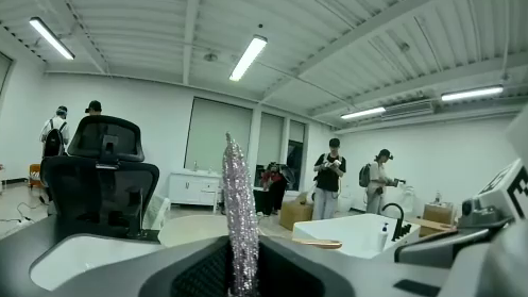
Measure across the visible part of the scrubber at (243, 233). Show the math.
Physical span ≈ 1.8 cm
Endpoints: (228, 235), (257, 233)
Apparent span = √((257 − 228)² + (235 − 233)²) = 29 px
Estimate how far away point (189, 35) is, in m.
1.819
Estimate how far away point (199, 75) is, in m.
3.204
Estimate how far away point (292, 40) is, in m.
1.957
